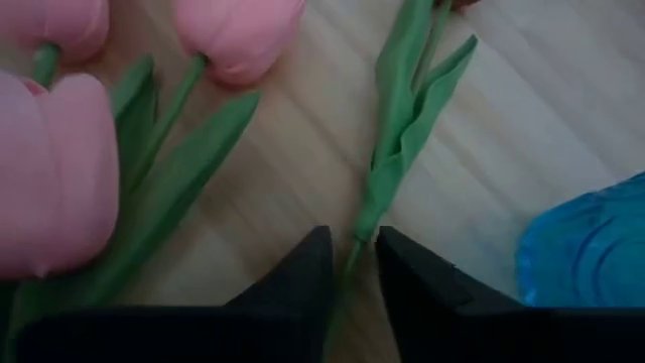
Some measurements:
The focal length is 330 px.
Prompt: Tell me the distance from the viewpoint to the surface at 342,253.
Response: roughly 10.1 centimeters

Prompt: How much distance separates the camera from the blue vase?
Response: roughly 9.0 centimeters

